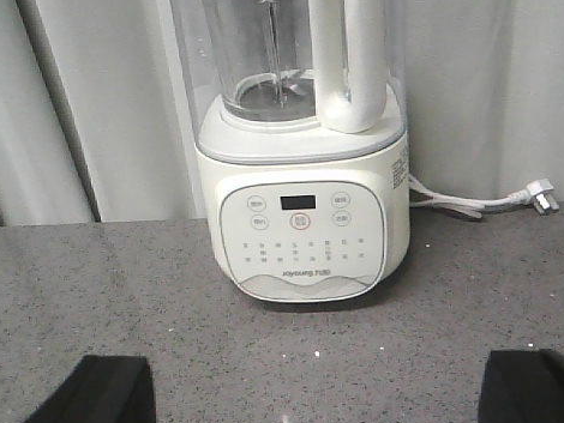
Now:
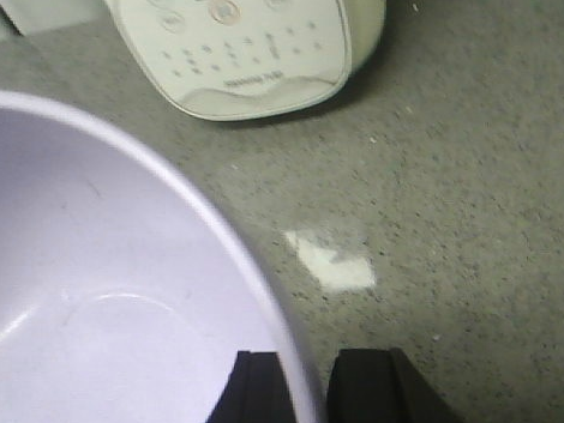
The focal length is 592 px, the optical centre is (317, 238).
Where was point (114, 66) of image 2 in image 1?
[179, 254]
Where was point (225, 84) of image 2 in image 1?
[282, 273]
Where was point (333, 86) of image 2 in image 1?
[365, 287]
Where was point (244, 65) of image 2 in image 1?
[302, 261]
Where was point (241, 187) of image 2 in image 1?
[279, 357]
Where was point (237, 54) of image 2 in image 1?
[299, 250]
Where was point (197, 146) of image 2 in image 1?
[243, 321]
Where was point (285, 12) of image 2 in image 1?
[343, 225]
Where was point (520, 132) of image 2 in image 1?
[512, 343]
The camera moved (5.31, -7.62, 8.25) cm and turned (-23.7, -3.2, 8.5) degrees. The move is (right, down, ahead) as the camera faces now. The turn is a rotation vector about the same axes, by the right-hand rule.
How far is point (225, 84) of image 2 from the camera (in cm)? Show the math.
In image 1: (282, 273)
Lens distortion: small
Corrected for the turn = (282, 273) rotated by (23.7, 3.2, -8.5) degrees = (301, 23)
Disparity in x = 301 - 225 = 76 px
Pixels from centre = 301 - 317 = -16 px
Depth = (focal length · move right - pixels from centre · move ahead) / disparity = (592 · 5.31 - (-16) · 8.25) / 76 = (3143.52 - (-132)) / 76 = 3275.52 / 76 = 43.1 cm
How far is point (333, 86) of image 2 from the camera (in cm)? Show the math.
In image 1: (365, 287)
Lens distortion: small
Corrected for the turn = (365, 287) rotated by (23.7, 3.2, -8.5) degrees = (391, 24)
Disparity in y = 24 - 86 = -62 px
Pixels from centre = 24 - 238 = -214 px
Depth = (focal length · move down - pixels from centre · move ahead) / disparity = (592 · (-7.62) - (-214) · 8.25) / (-62) = (-4511.04 - (-1765.5)) / (-62) = -2745.54 / (-62) = 44.3 cm
